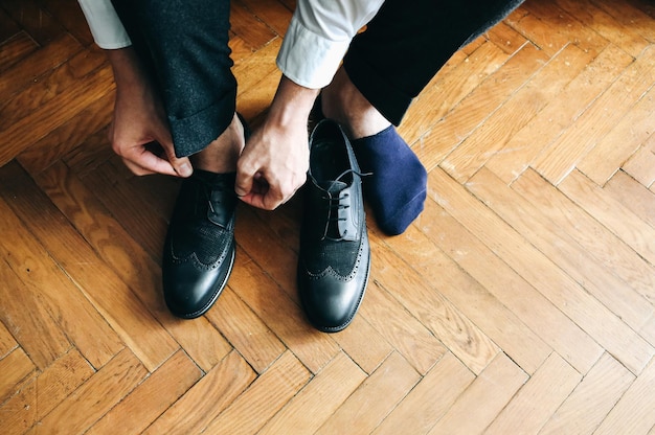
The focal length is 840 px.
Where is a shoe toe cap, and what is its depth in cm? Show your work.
Location: (194, 287)
Edge pixels: (165, 301), (233, 260)
Span in the image = √((233 − 165)² + (301 − 260)²) = 79 px
True span ≈ 11.3 cm
Distance = focal length × true span / span in the image = 840 × 11.3 / 79 = 120.2 cm
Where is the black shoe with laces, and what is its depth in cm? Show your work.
Location: (332, 232)
Edge pixels: (332, 121), (332, 330)
Span in the image = 330 − 121 = 209 px
True span ≈ 30.5 cm
Distance = focal length × true span / span in the image = 840 × 30.5 / 209 = 122.6 cm
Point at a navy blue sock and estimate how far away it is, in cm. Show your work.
Location: (391, 179)
Edge pixels: (379, 133), (405, 229)
Span in the image = √((405 − 379)² + (229 − 133)²) = 99 px
True span ≈ 15.4 cm
Distance = focal length × true span / span in the image = 840 × 15.4 / 99 = 130.7 cm
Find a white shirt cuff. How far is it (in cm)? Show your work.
Location: (310, 56)
Edge pixels: (281, 46), (338, 67)
Span in the image = √((338 − 281)² + (67 − 46)²) = 61 px
True span ≈ 7.6 cm
Distance = focal length × true span / span in the image = 840 × 7.6 / 61 = 104.7 cm
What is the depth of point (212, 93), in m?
1.06
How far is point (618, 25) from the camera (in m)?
1.56
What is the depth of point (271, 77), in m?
1.45
